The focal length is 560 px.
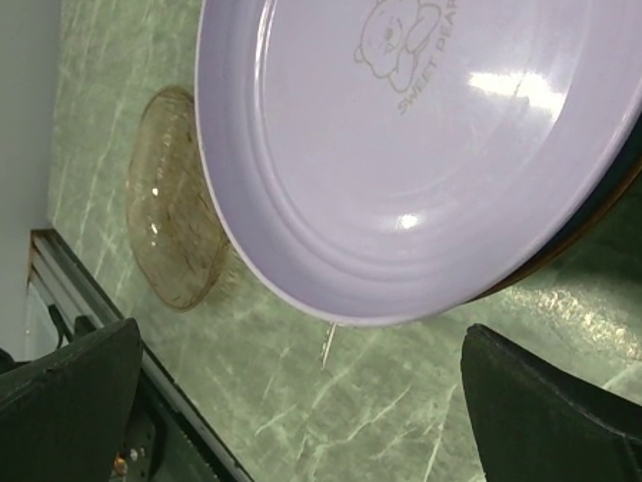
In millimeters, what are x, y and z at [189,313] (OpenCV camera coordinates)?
(-98, 55, 418)

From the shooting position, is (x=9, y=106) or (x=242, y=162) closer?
(x=242, y=162)

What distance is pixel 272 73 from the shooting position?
0.26 m

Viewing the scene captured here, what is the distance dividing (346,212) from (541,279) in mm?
78

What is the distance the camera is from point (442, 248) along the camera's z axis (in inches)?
7.32

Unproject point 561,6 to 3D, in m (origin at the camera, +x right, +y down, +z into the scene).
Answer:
(0.067, -0.065, 0.159)

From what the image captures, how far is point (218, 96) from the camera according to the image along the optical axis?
0.854 feet

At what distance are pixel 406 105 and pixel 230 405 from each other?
25.5 centimetres

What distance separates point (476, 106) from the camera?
18.0 centimetres

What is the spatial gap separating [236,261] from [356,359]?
11.9 centimetres

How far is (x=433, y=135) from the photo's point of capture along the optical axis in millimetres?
192

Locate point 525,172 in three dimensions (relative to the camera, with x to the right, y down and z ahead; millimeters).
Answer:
(60, -20, 167)

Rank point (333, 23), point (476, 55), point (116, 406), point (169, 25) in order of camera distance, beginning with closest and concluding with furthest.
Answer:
point (116, 406) → point (476, 55) → point (333, 23) → point (169, 25)

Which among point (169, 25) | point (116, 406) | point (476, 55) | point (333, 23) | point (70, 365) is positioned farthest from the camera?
point (169, 25)

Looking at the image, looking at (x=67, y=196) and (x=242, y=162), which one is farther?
(x=67, y=196)

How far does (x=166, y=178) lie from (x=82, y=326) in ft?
0.76

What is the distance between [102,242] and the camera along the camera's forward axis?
548mm

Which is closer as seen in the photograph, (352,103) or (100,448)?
(100,448)

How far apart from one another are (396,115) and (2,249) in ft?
2.16

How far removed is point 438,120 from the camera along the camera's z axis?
191 millimetres

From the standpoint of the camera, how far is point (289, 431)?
33.0 centimetres

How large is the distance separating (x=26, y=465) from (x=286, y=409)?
0.25m

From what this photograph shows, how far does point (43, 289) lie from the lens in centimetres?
69.1
